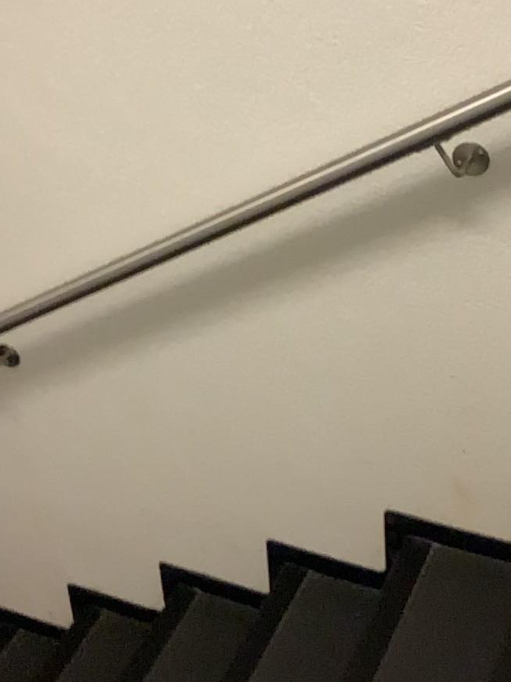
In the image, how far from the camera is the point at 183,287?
2348 mm

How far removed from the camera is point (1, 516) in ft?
9.93

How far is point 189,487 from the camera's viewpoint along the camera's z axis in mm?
2661

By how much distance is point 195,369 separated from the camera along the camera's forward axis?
2.46m

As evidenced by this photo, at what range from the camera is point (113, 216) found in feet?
7.58

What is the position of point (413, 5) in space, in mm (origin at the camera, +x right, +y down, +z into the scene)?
(232, -495, 1798)

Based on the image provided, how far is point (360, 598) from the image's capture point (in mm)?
2538

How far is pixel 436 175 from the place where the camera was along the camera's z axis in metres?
1.96

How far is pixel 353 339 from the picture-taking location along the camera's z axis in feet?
7.33

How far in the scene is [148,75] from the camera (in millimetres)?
2084

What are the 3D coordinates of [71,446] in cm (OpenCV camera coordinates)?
(-40, 22, 276)
